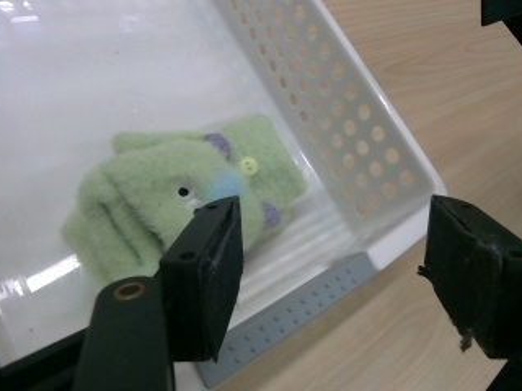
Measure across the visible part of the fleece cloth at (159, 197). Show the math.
Actual size ≈ 11.5 cm
Endpoints: (66, 222), (293, 163)
Size in pixels = √((293 - 66)² + (222 - 163)²) = 235 px
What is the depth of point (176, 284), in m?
0.069
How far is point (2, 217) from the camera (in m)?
0.170
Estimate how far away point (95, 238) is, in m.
0.152
